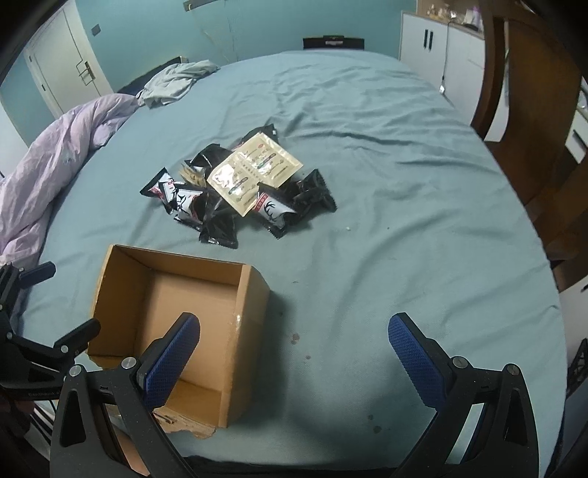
> camera to point [459, 213] distance pls
(Unit: inches)
9.6 in
> Camera distance of point [337, 433] in inches?
6.3 in
> How far into the scene is point [122, 299], counting from the camera in inches?
8.1 in
